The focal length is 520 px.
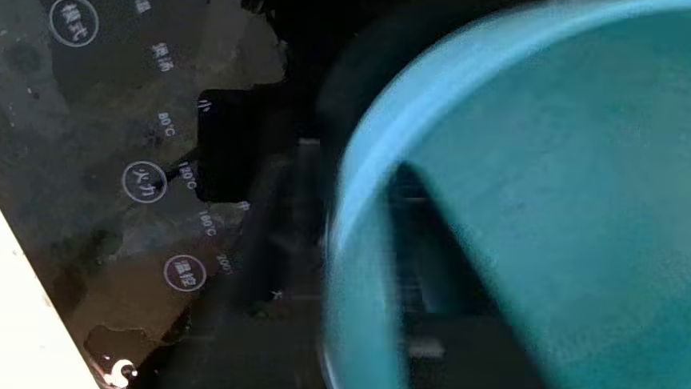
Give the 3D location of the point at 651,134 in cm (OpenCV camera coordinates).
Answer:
(9.0, -1.8, 16.2)

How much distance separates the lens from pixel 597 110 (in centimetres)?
15.6

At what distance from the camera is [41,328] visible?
18.7 cm

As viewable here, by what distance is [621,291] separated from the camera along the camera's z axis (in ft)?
0.57

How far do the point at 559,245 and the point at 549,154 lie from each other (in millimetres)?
29

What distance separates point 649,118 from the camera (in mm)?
159

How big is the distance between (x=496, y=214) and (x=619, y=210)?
39 mm

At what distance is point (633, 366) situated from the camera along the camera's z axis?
170 mm

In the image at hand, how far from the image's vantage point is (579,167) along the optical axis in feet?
0.54

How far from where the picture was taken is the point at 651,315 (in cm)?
17.3

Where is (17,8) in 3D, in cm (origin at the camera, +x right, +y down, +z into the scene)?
(-10.0, -5.7, 14.8)

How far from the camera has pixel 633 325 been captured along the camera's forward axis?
0.17 meters

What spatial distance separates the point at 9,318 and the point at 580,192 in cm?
20.5

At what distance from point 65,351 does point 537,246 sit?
175mm

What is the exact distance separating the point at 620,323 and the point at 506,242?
0.05 m

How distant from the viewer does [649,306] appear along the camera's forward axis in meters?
0.17

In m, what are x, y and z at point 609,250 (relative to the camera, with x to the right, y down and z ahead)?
(0.082, 0.017, 0.170)
